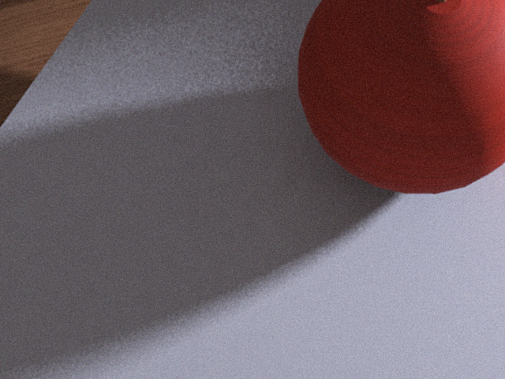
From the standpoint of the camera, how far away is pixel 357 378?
0.739ft

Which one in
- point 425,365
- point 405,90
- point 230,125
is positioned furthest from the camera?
point 230,125

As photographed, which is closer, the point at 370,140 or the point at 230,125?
the point at 370,140

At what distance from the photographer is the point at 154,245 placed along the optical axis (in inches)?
9.56

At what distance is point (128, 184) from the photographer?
0.827 ft

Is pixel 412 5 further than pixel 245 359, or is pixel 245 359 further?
pixel 245 359

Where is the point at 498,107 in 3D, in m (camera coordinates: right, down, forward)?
(0.059, -0.020, 0.206)

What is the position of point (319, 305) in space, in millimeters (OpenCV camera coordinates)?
(18, 32, 235)

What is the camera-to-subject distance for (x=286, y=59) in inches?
10.74

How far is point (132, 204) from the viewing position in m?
0.249

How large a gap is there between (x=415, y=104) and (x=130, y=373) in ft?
0.333

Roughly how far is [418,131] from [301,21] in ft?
0.288

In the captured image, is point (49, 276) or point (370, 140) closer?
point (370, 140)

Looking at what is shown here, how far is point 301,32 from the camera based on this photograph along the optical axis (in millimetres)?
278

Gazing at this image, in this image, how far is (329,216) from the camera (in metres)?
0.247

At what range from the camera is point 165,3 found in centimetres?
28.3

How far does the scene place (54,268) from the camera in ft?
0.786

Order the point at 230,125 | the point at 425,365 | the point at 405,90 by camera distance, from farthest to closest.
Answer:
1. the point at 230,125
2. the point at 425,365
3. the point at 405,90

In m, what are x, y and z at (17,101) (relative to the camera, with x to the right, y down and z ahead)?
(-0.283, -0.106, 1.031)

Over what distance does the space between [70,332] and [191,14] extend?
0.369 ft

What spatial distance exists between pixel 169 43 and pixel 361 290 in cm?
10.2

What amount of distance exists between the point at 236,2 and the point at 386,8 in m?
0.087

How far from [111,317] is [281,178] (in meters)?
0.064
